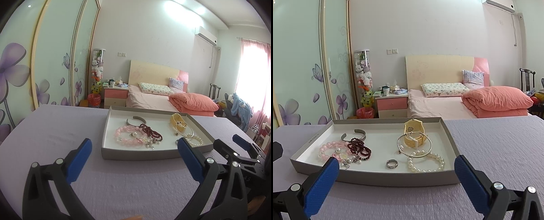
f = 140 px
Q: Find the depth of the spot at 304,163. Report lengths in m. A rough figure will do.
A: Approximately 0.18 metres.
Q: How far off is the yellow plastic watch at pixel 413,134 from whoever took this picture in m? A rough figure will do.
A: 0.31 metres from the camera.
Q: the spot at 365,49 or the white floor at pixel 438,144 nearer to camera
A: The white floor at pixel 438,144 sits closer.
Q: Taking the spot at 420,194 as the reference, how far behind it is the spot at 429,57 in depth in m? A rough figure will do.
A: Around 1.91 metres deeper.
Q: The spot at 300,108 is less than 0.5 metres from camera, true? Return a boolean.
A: False
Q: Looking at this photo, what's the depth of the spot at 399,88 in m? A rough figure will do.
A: I'd say 2.11 metres.
